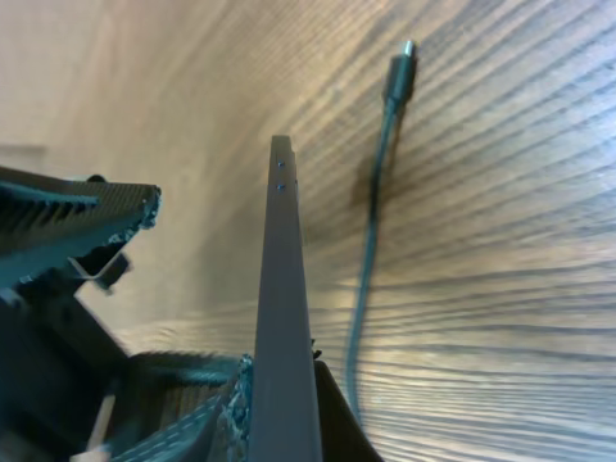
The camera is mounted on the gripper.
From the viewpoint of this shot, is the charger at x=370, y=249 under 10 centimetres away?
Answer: no
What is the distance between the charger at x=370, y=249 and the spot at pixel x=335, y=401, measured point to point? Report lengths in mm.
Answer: 153
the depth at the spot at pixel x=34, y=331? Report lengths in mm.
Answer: 158
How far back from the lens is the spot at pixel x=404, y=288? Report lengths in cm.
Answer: 20.8
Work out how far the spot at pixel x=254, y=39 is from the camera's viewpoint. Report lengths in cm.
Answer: 27.8
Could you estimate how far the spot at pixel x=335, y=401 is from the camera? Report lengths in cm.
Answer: 7.2
